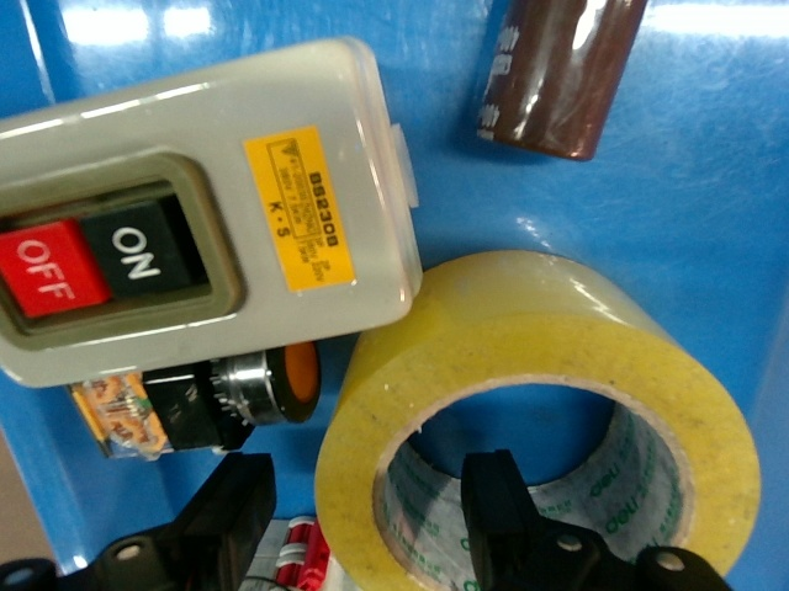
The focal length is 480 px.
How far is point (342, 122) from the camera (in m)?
0.09
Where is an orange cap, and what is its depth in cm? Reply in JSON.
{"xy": [252, 384], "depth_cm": 12.8}
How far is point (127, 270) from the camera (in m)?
0.10
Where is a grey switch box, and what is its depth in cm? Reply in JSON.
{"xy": [185, 211], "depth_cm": 9.1}
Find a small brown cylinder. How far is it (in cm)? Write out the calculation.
Position in the image: (554, 75)
Edge pixels: (496, 52), (619, 83)
Apparent size = sqrt((619 - 496)**2 + (83 - 52)**2) = 127 px
Physical size ~ 2.8 cm
Depth = focal length * physical size / apparent size = 480 * 2.8 / 127 = 10.6 cm
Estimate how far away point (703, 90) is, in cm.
12.6
